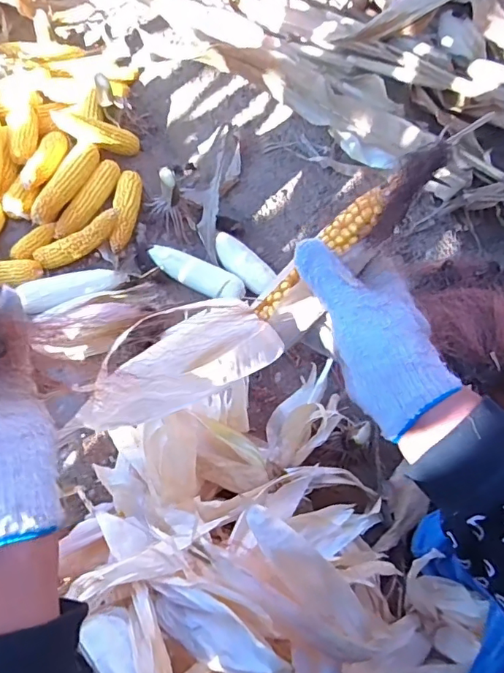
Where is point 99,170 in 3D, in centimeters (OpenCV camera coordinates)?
(-31.1, -33.8, 100.9)

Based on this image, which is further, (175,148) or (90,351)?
(175,148)

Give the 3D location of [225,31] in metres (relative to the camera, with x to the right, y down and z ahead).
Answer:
(-0.060, -0.690, 1.117)

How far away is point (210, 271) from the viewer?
0.94m

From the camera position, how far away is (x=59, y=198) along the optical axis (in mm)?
960

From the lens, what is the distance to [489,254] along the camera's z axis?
3.136ft

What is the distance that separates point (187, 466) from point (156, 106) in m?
0.90

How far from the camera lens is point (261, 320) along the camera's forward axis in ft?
1.31

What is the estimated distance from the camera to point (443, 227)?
98.1cm

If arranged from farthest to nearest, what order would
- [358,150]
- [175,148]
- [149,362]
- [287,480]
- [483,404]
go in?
[175,148] > [358,150] > [287,480] > [149,362] > [483,404]

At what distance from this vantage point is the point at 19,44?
45.53 inches

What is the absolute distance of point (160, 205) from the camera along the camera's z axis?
38.55 inches

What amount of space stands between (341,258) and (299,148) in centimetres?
78.3

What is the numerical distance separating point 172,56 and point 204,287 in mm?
647

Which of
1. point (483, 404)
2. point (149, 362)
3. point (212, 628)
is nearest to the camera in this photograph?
point (483, 404)

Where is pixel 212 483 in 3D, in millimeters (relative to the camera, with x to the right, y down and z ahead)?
(-59, 221, 744)

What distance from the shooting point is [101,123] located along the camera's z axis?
101.5 cm

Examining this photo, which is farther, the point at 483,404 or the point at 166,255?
the point at 166,255

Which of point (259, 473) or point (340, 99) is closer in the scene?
point (259, 473)

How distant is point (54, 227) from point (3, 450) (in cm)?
81.2

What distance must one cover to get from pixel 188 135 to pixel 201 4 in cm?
29.9

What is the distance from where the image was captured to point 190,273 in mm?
936

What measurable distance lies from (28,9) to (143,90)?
333mm
